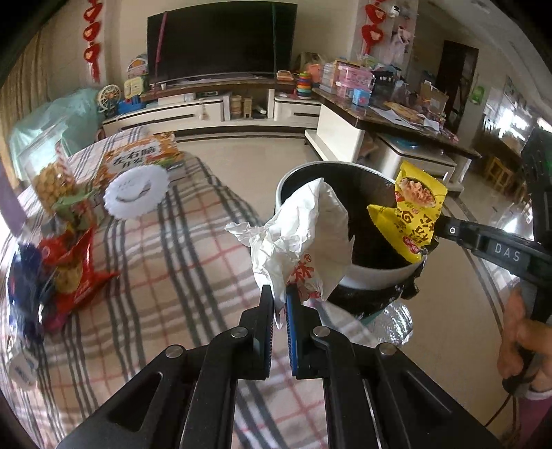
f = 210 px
**Give the depth of the black trash bin seen at (376, 280) relative to the camera. A rough figure will do. Spell it out.**
seven inches

**Is it the spot at pixel (205, 260) or the crumpled white wrapper seen at (304, 238) that's farther from the camera?**
the spot at pixel (205, 260)

**Roughly how far is the black trash bin seen at (376, 280) from the crumpled white wrapper seen at (304, 238) in the actual scene? A rough figure will do. Spell it out.**
four inches

**please estimate depth for the spot at pixel (286, 210)
A rough figure will do. Spell it out.**
five inches

**For this image, determine the depth of the spot at pixel (105, 291). A rough figure will do. Spell it out.**
six inches

**At what distance from the camera does the spot at pixel (295, 154) appear? A rough figure will do. Spell it out.**
fifty-five inches

**Find the distance between the spot at pixel (338, 98) and the camera. A rough figure will do. Spell it out.**
thirty-eight inches

**I need to know which is nearer the camera, the spot at pixel (338, 355) or the spot at pixel (340, 92).**
the spot at pixel (338, 355)

